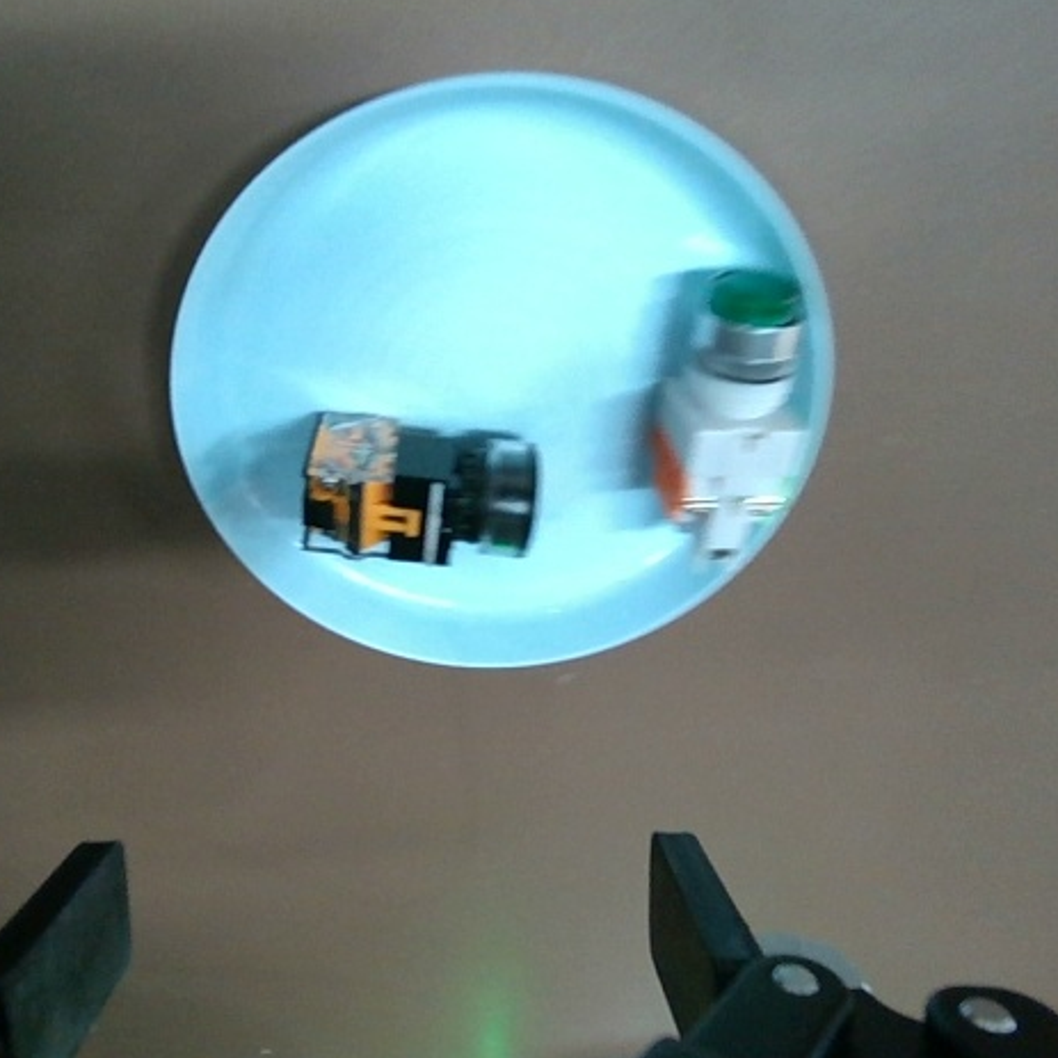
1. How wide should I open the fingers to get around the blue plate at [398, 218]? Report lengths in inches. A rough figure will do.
7 in.
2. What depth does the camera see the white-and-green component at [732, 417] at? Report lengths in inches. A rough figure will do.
9 in.
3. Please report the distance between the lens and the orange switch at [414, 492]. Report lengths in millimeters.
245 mm.
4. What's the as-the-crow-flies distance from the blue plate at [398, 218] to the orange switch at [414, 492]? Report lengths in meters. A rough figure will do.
0.07 m.
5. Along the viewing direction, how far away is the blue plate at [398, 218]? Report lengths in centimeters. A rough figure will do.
24 cm.
